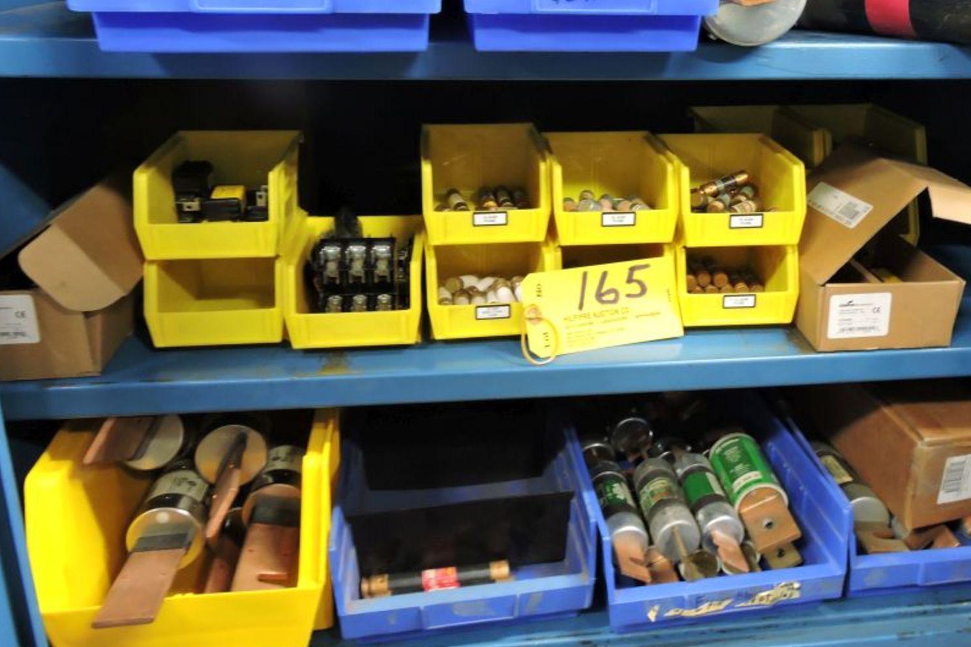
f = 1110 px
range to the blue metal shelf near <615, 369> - 88.1 centimetres
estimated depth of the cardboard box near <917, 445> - 94.0 centimetres
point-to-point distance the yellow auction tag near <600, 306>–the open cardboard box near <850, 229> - 21.5 centimetres
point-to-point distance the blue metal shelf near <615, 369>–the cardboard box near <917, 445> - 27.5 centimetres
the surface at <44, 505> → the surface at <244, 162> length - 31.9 centimetres
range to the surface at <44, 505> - 84.3 centimetres
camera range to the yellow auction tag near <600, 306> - 90.5 centimetres
